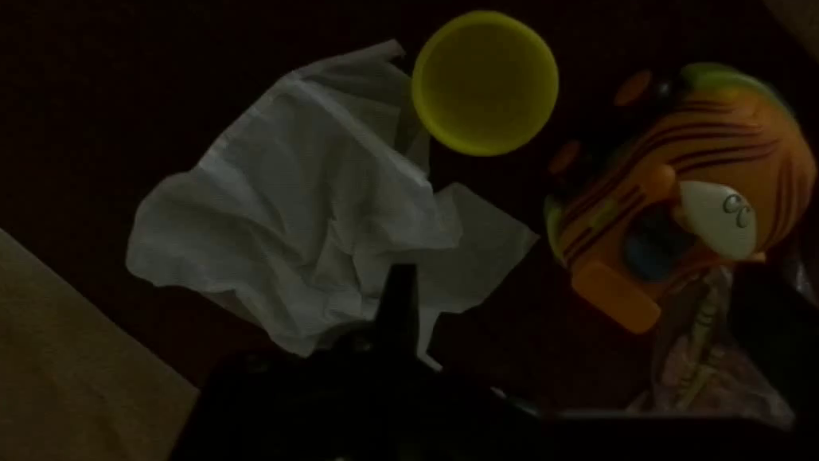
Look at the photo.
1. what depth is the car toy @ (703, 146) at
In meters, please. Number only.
0.232
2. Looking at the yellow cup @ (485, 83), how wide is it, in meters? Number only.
0.059
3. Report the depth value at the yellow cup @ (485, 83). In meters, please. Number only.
0.260
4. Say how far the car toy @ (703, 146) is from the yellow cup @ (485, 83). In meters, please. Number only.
0.096
